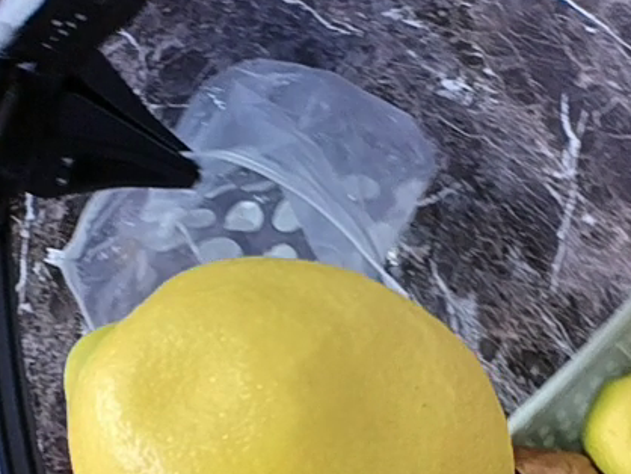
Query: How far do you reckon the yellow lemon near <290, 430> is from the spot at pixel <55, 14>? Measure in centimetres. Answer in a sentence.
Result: The spot at pixel <55, 14> lies at a distance from the yellow lemon near <290, 430> of about 13.1 cm.
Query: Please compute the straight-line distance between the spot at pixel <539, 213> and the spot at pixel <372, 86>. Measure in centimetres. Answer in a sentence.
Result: The spot at pixel <539, 213> and the spot at pixel <372, 86> sit about 18.3 cm from each other.
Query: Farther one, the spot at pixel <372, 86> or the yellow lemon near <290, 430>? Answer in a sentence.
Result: Between the spot at pixel <372, 86> and the yellow lemon near <290, 430>, the greater distance from the camera belongs to the spot at pixel <372, 86>.
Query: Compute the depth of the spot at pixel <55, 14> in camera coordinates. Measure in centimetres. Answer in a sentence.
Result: The spot at pixel <55, 14> is at a depth of 12.7 cm.
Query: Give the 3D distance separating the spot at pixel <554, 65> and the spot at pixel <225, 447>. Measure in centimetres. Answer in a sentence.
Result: The actual distance between the spot at pixel <554, 65> and the spot at pixel <225, 447> is close to 43.1 cm.
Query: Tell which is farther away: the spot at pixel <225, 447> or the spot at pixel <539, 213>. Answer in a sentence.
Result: Checking the spot at pixel <225, 447> against the spot at pixel <539, 213>, the farther from the camera turns out to be the spot at pixel <539, 213>.
